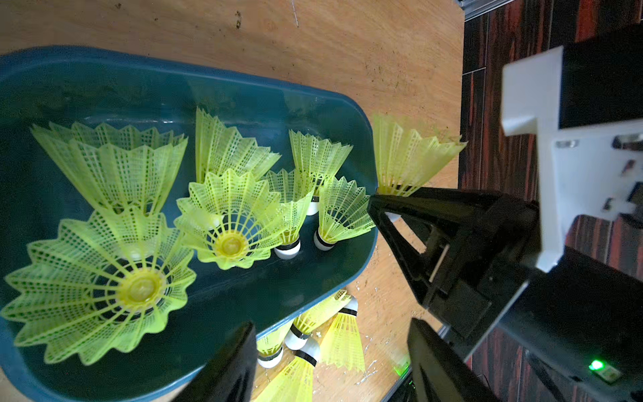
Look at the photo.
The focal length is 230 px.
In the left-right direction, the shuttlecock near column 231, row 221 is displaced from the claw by 7.5 cm to the left.
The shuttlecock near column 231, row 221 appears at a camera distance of 17.6 cm.
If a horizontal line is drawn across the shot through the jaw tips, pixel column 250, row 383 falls below it.
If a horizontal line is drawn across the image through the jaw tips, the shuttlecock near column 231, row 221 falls above it.
